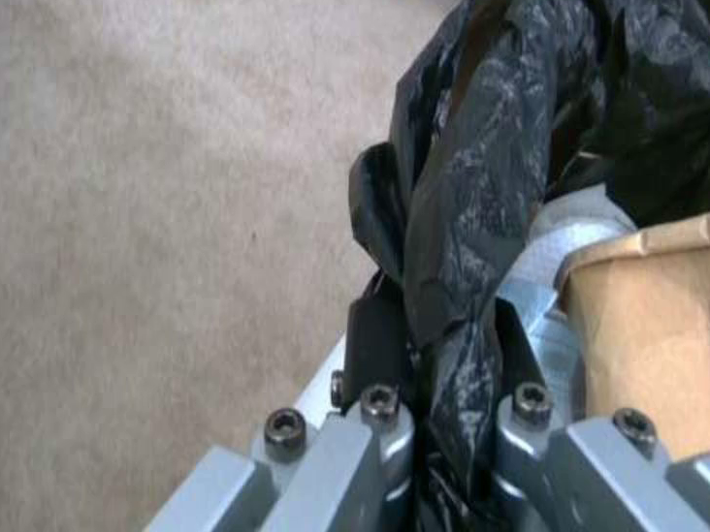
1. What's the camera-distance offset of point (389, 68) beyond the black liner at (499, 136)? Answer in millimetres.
995
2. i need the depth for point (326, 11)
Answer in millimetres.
1080
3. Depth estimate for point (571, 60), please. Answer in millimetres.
128
